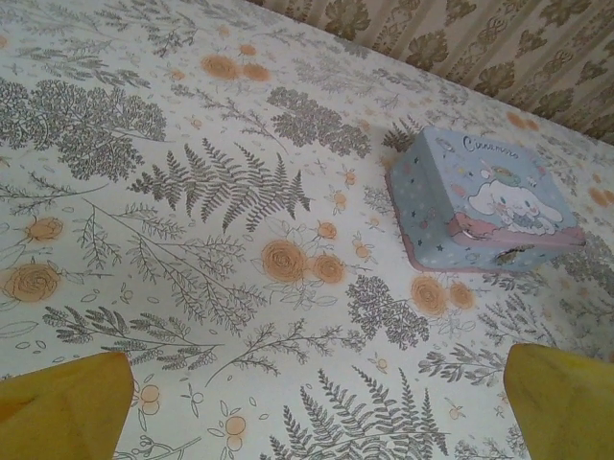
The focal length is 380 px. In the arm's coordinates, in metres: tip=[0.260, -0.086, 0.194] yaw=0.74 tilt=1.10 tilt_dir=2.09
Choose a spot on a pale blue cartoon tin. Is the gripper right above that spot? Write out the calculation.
Pale blue cartoon tin: at (489, 206)
Going straight down, the gripper lands at: (202, 438)
Gap right in the picture ≈ 0.219 m
Gap up in the picture ≈ 0.188 m
Picture right, in the arm's axes = (cos(yaw), sin(yaw)) = (cos(0.74), sin(0.74)) = (0.738, 0.674)
Picture up, in the arm's axes = (-sin(yaw), cos(yaw)) = (-0.674, 0.738)
Move = gap right × picture right + gap up × picture up = 0.219 × (0.738, 0.674) + 0.188 × (-0.674, 0.738) = (0.035, 0.286) m
Target = tip + move = (0.260, -0.086) + (0.035, 0.286) = (0.295, 0.200) m
Length of the move = √(0.035² + 0.286²) = 0.288 m
Lined up (within 0.02 m)? 0.288 ≥ 0.02, so no
